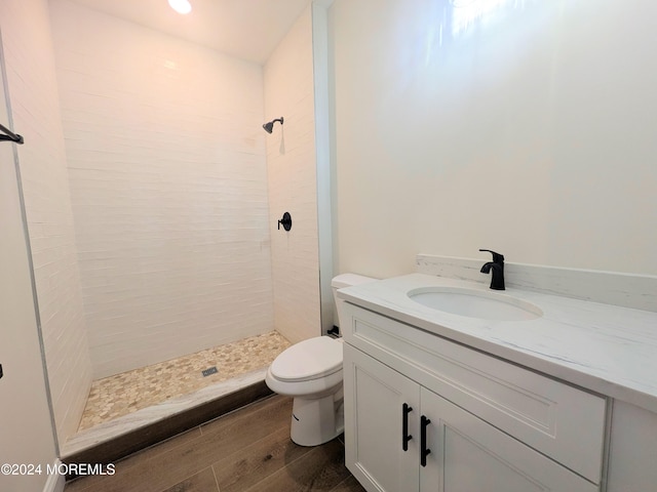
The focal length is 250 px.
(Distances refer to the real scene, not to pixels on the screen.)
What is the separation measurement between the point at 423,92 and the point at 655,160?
840mm

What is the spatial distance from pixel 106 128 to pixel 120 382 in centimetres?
178

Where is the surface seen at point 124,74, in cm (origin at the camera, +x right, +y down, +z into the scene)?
(-143, -121, 173)

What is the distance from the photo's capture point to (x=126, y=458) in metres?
1.25

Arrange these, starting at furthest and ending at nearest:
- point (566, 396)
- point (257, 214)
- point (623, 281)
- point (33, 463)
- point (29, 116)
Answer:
point (257, 214) → point (29, 116) → point (33, 463) → point (623, 281) → point (566, 396)

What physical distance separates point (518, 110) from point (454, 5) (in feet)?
1.86

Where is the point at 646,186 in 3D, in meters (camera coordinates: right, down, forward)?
(0.89, -0.17, 0.69)

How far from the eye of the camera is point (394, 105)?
4.30ft

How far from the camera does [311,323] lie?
1.91m

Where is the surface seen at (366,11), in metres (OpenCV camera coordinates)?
(0.22, -1.33, 1.40)

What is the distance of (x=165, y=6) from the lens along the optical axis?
1593mm

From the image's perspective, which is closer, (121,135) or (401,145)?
(401,145)

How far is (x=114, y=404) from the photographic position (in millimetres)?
1508

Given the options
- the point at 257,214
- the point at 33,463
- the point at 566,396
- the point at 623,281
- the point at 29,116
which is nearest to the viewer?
the point at 566,396

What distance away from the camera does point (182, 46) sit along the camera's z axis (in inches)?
74.8

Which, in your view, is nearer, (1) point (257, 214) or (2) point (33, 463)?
(2) point (33, 463)

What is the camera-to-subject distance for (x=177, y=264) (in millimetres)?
2012

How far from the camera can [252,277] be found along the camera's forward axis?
2.37 meters

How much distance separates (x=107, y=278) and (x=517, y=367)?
2.35 meters

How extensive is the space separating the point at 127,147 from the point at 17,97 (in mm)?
733

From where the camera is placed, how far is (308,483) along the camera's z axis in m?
1.09

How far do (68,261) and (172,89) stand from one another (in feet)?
4.66

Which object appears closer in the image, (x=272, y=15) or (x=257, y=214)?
(x=272, y=15)
